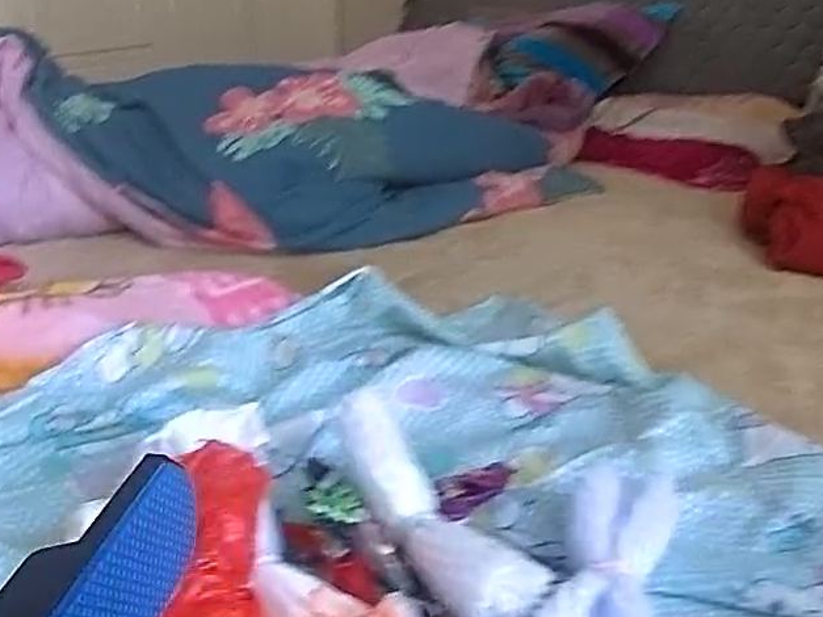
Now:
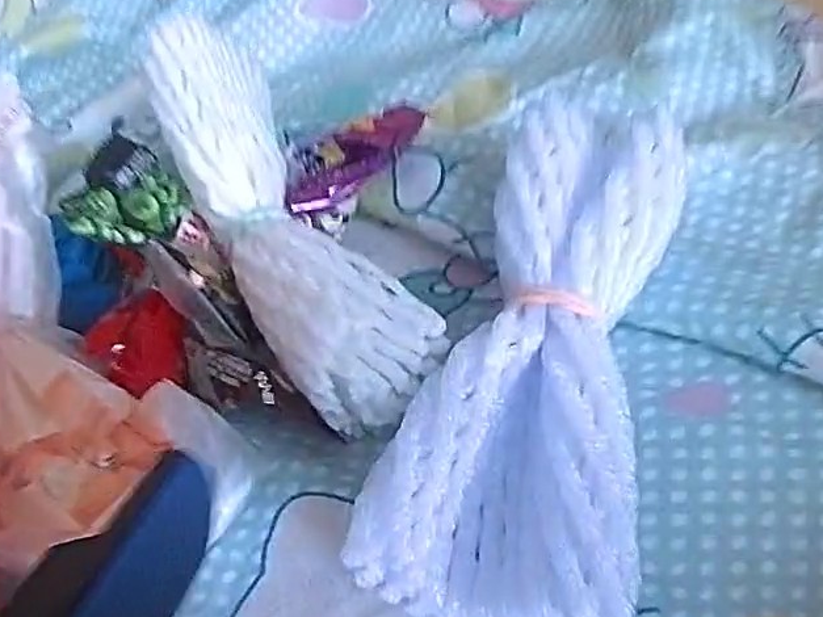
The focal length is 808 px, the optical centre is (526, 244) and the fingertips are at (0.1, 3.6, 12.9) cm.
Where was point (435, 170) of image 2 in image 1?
[517, 505]
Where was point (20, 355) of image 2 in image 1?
[283, 576]
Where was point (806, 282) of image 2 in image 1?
[749, 563]
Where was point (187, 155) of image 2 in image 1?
[373, 476]
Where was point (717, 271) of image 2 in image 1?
[695, 560]
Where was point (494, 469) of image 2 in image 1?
out of view
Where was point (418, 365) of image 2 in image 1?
[535, 598]
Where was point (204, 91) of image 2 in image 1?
[387, 439]
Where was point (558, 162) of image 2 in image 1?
[606, 495]
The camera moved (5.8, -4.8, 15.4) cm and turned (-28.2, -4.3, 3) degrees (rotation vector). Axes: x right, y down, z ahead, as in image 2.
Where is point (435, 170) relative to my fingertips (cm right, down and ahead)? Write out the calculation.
In image 1: (517, 505)
Lens distortion: small
With the camera's turn undone = (517, 505) rotated by (28.2, 4.3, -3) degrees = (581, 96)
Disparity in x = 581 − 435 = 146 px
Pixels from centre = 581 − 526 = 55 px
Depth = (focal length × move right − pixels from centre × move ahead) / disparity = (808 × 5.8 − 55 × 15.4) / 146 = (4686.4 − 847) / 146 = 3839.4 / 146 = 26.3 cm
Right of the camera = (x − centre x) × depth / focal length = (435 − 526) × 26.3 / 808 = -3.0 cm
Down from the camera = (y − centre y) × depth / focal length = (170 − 244) × 26.3 / 808 = -2.4 cm
Offset = (right, down, depth) − fingertips = (-3.0, -2.4, 26.3) − (0.1, 3.6, 12.9) = (-3.1, -6.0, 13.4) cm
If I closed now, would that point be between the fingertips? no
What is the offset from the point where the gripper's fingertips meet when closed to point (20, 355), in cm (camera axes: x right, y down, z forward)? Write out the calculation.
In image 1: (283, 576)
Lens distortion: too large to triangulate
Depth ≈ 17.4 cm
Right of the camera ≈ -12.8 cm
Down from the camera ≈ 2.8 cm
Offset = (right, down, depth) − fingertips = (-12.8, 2.8, 17.4) − (0.1, 3.6, 12.9) = (-12.9, -0.8, 4.5) cm
If I closed now, would that point be between the fingertips? no
